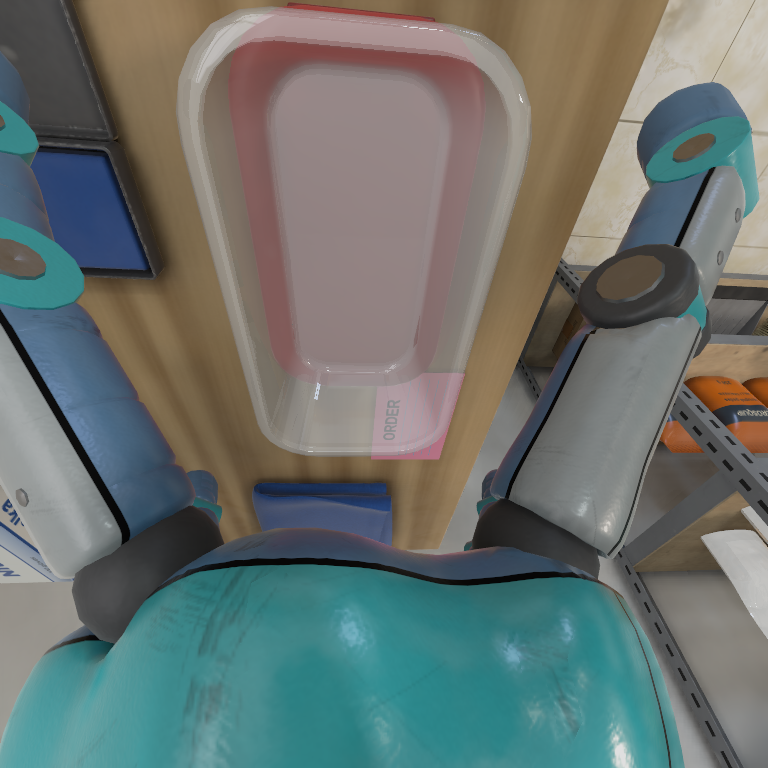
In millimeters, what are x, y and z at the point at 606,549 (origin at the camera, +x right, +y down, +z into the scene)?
(27, 20, 44)

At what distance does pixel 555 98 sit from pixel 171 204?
0.730 ft

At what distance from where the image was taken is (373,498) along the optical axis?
0.415m

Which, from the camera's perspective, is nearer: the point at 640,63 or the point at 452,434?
the point at 640,63

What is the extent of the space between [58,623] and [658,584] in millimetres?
1208

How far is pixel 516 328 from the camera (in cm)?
29.1

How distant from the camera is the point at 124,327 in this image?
0.271 m

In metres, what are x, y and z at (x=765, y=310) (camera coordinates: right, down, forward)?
(1.344, -0.259, 1.277)

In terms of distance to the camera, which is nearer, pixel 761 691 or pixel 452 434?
pixel 452 434

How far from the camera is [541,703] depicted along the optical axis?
30 mm

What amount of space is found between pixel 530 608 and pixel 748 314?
1800mm

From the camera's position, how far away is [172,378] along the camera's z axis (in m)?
0.307

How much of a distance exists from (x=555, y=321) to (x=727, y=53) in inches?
28.92

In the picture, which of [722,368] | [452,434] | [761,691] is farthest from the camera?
[722,368]

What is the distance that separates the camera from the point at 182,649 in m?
0.027

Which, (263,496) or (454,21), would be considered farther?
(263,496)

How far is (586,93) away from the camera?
19.0cm

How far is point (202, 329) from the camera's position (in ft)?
0.904

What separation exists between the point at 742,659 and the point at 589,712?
1154mm

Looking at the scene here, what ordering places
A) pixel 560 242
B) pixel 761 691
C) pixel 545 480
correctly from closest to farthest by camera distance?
pixel 545 480, pixel 560 242, pixel 761 691

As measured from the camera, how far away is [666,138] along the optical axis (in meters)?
0.066

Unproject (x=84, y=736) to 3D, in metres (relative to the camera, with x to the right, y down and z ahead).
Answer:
(-0.025, 0.030, 0.031)

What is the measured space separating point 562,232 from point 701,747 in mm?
960
